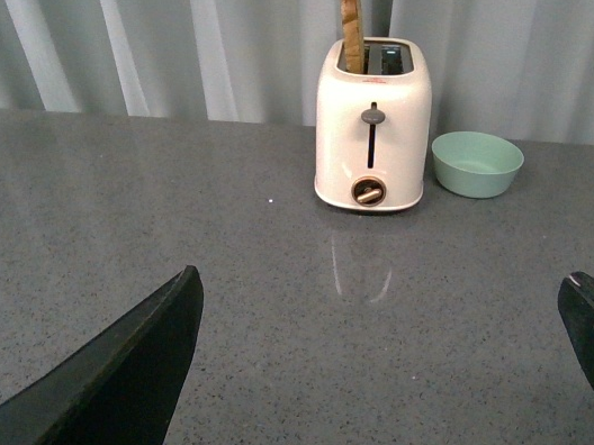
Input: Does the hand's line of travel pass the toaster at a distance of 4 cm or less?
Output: No
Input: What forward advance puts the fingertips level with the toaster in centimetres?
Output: 35.2 cm
